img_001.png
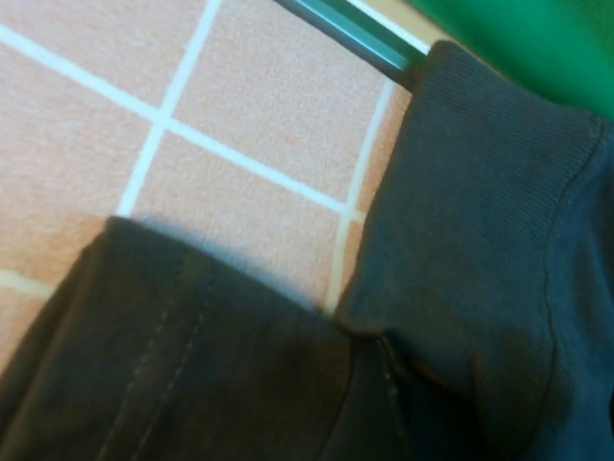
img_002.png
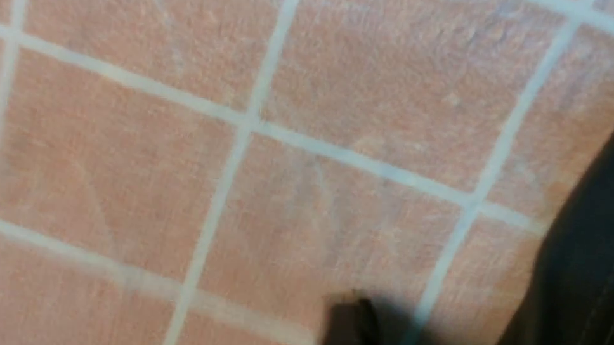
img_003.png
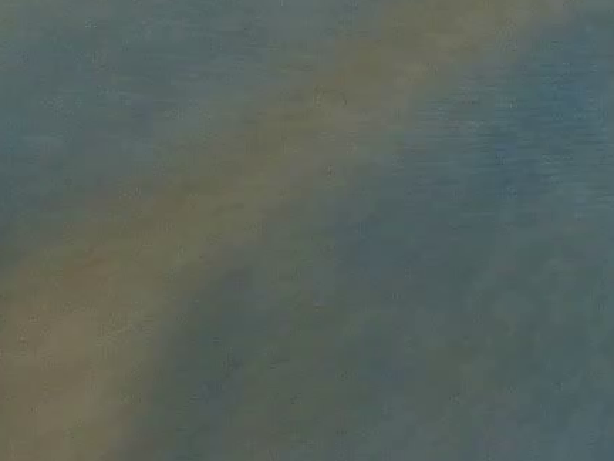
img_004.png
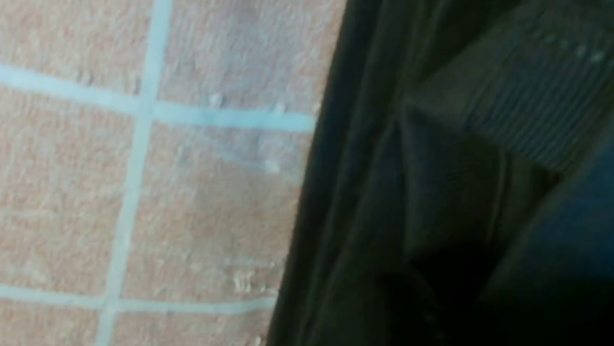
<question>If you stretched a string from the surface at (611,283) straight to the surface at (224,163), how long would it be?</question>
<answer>0.067 metres</answer>
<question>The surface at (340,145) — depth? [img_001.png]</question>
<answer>0.138 metres</answer>
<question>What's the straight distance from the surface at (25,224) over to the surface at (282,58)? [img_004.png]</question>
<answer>0.058 metres</answer>
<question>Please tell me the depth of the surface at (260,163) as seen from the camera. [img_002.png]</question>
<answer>0.115 metres</answer>
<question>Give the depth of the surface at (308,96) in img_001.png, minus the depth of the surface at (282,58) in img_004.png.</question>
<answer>0.021 metres</answer>
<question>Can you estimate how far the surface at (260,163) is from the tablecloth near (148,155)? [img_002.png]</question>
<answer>0.023 metres</answer>
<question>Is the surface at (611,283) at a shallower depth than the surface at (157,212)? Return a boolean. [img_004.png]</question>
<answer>true</answer>
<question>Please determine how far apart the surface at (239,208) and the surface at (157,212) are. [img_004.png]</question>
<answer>0.016 metres</answer>
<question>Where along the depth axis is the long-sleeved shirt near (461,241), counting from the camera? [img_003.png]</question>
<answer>0.178 metres</answer>
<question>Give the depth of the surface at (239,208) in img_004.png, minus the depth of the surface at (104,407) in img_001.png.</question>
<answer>0.027 metres</answer>
